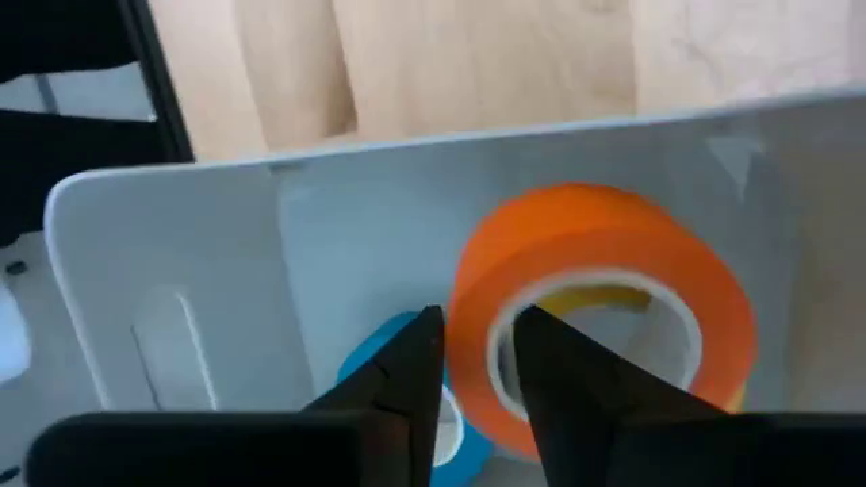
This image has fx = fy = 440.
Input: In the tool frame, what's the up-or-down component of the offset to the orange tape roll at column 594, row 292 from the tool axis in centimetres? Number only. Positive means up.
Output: 1.0
